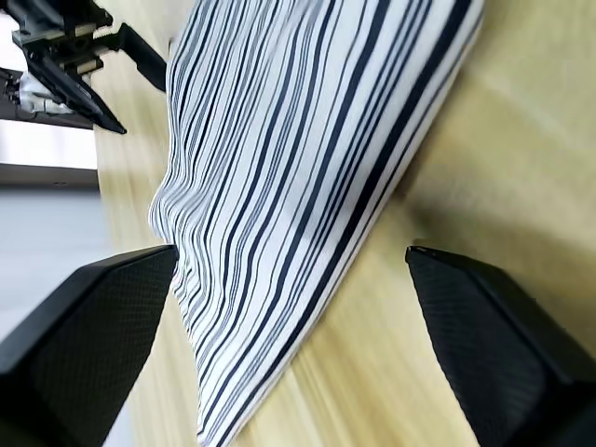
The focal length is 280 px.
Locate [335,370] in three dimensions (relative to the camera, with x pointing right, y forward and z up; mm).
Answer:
(16, 132, -62)

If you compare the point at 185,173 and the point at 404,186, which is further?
the point at 185,173

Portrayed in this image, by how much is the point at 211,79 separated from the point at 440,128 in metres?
0.166

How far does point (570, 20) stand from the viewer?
0.225 feet

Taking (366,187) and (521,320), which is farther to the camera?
(366,187)

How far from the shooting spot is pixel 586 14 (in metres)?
0.066

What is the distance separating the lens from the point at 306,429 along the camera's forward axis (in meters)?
0.146

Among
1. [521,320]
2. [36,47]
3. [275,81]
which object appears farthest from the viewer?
[36,47]

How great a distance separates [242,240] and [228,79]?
104 mm

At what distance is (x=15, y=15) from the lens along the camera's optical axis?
7.87 inches

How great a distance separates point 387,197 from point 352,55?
0.058 meters

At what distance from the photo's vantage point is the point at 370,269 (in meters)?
0.115

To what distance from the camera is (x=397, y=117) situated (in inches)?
4.03

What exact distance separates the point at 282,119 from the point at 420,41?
0.066 metres

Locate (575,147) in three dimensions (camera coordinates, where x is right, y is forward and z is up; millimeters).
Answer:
(69, 70, 23)

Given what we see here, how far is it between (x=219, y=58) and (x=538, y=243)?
20.2cm

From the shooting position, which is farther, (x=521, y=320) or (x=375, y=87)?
(x=375, y=87)

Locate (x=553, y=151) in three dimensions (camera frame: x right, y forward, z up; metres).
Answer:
(0.066, 0.073, 0.023)

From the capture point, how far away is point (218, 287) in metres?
0.197

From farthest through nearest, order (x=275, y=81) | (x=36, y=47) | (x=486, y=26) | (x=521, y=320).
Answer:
1. (x=36, y=47)
2. (x=275, y=81)
3. (x=486, y=26)
4. (x=521, y=320)

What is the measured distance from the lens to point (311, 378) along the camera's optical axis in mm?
143

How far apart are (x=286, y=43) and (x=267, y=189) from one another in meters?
0.069

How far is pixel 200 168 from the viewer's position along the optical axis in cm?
21.5
